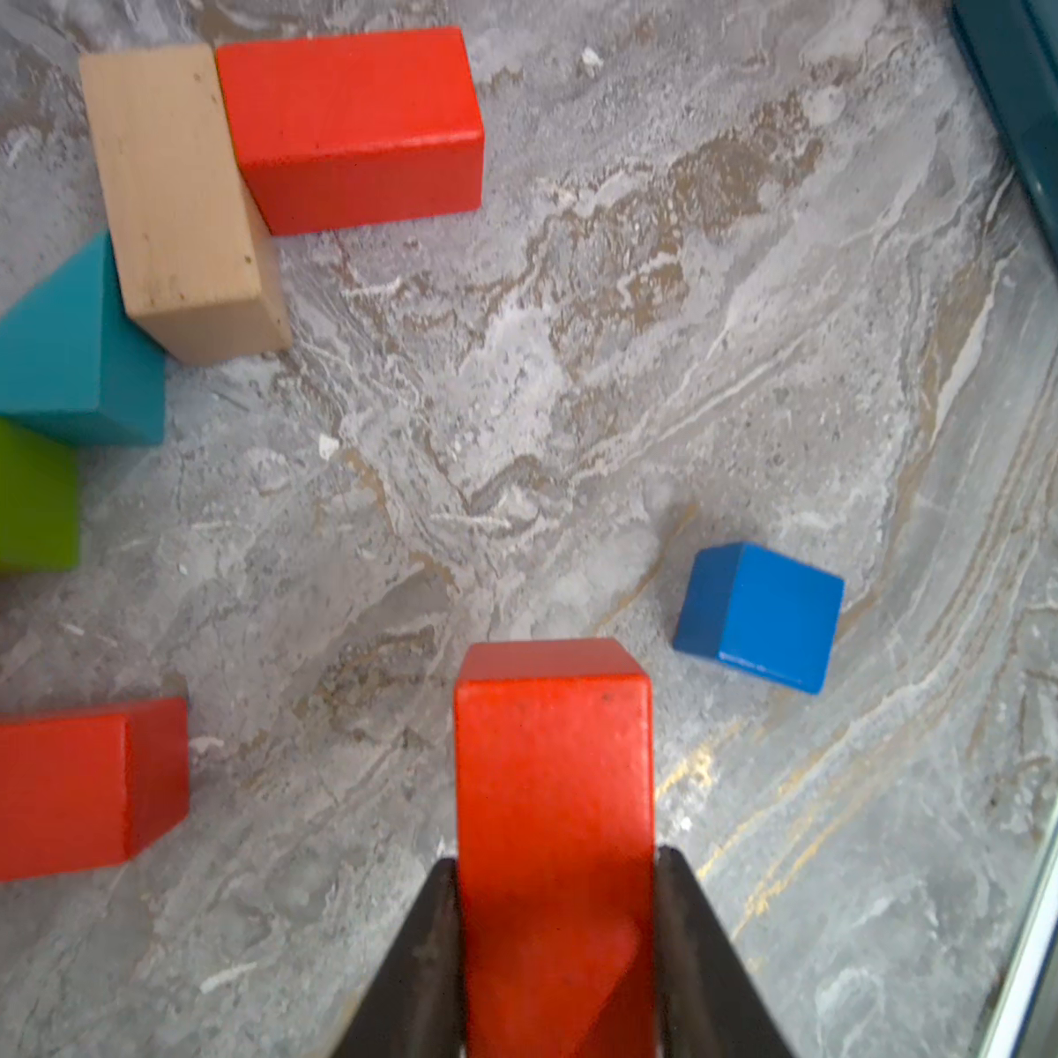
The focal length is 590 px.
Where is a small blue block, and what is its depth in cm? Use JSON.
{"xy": [763, 604], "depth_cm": 14.7}
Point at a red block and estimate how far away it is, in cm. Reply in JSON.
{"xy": [357, 122], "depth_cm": 14.3}
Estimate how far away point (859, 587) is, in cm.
18.4
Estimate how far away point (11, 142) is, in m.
0.155
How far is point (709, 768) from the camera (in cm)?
17.1
